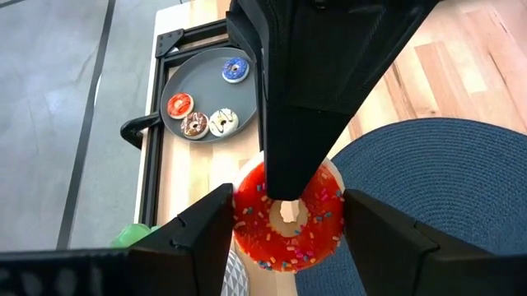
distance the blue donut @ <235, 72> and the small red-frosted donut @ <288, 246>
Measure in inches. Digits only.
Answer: 16.6
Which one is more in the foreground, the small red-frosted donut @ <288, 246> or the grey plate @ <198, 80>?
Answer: small red-frosted donut
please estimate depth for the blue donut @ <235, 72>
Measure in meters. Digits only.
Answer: 0.478
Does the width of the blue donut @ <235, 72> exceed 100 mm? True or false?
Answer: false
